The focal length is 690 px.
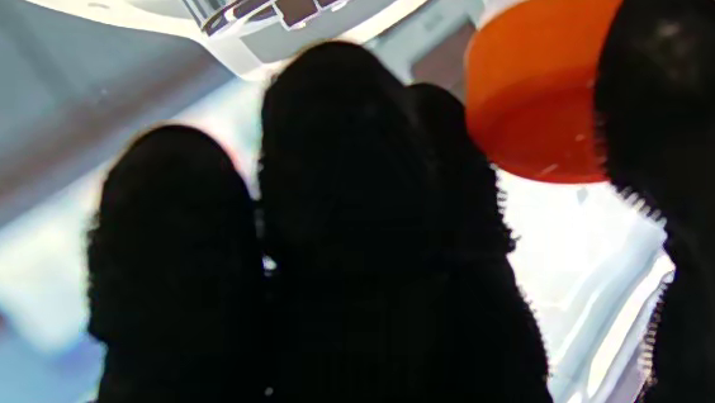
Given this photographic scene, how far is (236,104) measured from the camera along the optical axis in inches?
27.34

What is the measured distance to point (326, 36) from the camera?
2.566 ft

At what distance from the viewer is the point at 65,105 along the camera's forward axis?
1.963 ft

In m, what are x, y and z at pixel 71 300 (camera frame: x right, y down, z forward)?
(-0.215, 0.079, 0.589)

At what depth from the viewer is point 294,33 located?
752mm

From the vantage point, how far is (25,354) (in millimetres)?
569

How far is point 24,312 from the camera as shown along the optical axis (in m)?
0.57

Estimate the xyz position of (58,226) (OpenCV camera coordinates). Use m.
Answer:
(-0.222, 0.021, 0.588)

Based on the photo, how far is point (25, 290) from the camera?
572 millimetres

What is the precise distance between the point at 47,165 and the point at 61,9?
12.3 cm

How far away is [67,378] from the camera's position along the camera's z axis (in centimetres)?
58.3

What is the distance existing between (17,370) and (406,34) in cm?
55.4

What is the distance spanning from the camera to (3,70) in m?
0.58

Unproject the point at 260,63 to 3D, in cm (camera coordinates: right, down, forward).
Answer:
(-8.8, -13.3, 71.8)
